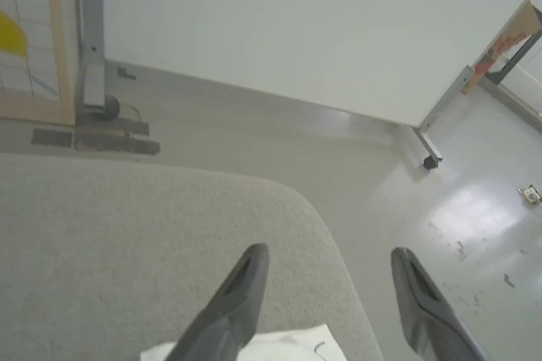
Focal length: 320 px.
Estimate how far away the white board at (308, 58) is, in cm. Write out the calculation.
Real size: about 112.8 cm
Edge pixels: (107, 58), (477, 58)
Apparent size = 477 - 107 = 370 px
Distance from the camera = focal length * real size / apparent size = 320 * 112.8 / 370 = 97.6 cm
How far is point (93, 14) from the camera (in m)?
0.667
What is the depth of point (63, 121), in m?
0.677
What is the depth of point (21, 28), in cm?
51.9
